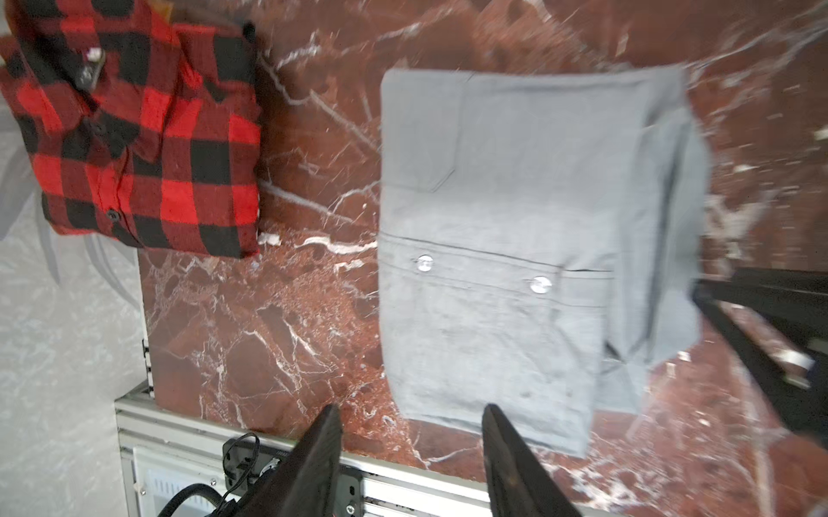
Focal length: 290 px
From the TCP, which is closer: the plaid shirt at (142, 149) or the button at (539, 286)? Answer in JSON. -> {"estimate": "button"}
